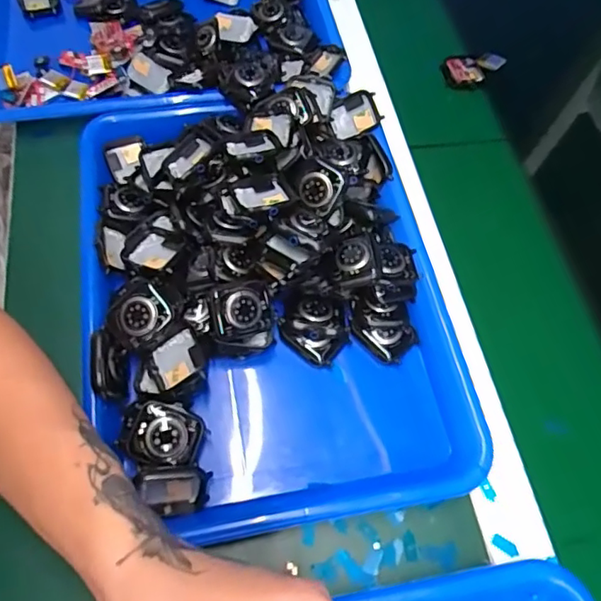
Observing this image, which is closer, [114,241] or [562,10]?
[114,241]

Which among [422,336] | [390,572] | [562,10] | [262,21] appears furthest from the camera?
[562,10]

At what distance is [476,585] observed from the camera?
33.0 cm

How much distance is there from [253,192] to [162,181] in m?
0.076

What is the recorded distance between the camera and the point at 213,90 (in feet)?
1.504

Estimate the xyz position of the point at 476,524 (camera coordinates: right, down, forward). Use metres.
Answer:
(0.110, 0.140, 0.369)

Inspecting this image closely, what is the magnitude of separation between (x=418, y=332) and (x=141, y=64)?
33.1 centimetres

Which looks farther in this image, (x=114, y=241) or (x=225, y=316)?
(x=114, y=241)

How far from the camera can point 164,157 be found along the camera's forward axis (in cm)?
43.4

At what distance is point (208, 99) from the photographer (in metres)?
0.460

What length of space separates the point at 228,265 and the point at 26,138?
23.1 cm

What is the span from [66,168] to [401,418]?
0.345 m

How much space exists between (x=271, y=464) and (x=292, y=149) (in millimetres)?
228

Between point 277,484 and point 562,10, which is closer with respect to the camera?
point 277,484

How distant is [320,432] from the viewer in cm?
38.0

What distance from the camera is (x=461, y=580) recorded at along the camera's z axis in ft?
1.082

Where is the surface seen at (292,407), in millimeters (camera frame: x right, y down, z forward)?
(-6, 72, 386)

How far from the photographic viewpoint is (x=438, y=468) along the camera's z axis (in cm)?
36.8

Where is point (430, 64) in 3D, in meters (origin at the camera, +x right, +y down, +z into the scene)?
(0.127, -0.232, 0.537)

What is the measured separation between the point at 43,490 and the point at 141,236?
191mm

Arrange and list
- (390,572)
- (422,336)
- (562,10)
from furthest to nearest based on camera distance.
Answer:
1. (562,10)
2. (422,336)
3. (390,572)

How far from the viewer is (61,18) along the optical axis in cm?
52.7

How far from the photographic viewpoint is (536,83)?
0.838 metres
